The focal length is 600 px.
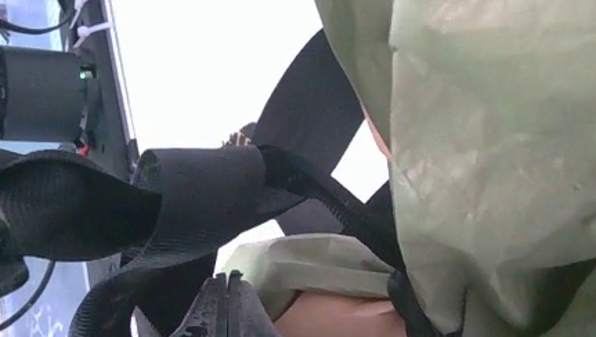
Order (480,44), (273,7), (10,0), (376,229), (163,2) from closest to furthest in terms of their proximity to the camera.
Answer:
1. (480,44)
2. (376,229)
3. (273,7)
4. (163,2)
5. (10,0)

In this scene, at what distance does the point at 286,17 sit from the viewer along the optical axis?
237mm

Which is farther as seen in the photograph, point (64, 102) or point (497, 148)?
point (64, 102)

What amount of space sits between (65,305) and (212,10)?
307 mm

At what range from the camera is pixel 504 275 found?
0.088 meters

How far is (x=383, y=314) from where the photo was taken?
0.124m

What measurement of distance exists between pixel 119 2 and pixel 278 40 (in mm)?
196

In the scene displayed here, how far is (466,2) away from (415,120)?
0.072 feet

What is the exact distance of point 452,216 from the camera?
3.29 inches

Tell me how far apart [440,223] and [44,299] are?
0.529m

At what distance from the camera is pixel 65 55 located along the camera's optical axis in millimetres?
386

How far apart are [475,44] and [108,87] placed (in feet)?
1.181

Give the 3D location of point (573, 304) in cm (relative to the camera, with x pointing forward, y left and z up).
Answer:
(9.2, -4.1, -2.1)

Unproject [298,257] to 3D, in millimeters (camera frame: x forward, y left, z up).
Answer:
(136, 0, -20)

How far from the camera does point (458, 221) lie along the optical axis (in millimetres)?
84

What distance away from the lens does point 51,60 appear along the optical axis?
37.7cm

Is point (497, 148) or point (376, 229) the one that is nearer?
point (497, 148)

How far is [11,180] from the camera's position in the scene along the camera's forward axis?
3.56 inches

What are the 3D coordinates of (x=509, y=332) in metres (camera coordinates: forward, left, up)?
(0.103, -0.036, -0.028)

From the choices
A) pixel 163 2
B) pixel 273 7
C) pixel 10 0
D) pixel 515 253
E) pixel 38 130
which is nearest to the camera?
pixel 515 253

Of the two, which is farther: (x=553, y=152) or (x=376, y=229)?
(x=376, y=229)

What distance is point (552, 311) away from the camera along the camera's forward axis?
9.5 cm
